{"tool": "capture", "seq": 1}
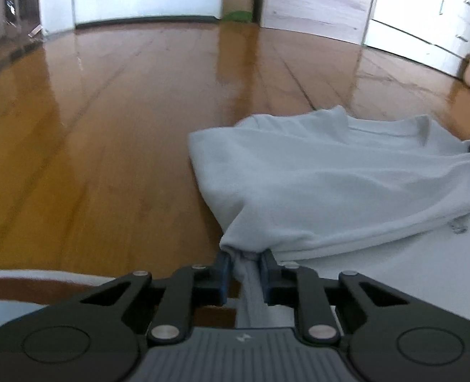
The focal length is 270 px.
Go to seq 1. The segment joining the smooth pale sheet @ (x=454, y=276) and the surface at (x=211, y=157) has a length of 22.9 cm.
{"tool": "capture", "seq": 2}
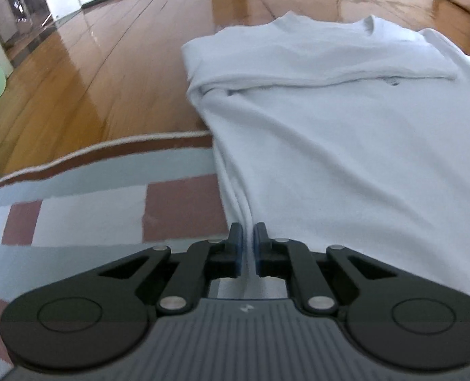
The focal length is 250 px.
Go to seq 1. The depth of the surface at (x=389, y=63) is 73.2 cm.
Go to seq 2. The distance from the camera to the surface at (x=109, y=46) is 41.3 cm.
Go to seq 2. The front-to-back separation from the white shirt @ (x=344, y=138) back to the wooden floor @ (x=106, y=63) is 17.8 cm.
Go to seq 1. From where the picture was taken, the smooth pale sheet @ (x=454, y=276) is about 15.8 cm away.
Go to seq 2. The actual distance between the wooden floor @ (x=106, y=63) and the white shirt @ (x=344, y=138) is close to 39.8 cm.
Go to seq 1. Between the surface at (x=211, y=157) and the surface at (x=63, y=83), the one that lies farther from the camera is the surface at (x=63, y=83).
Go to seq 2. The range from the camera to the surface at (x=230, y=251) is 10.5 cm.
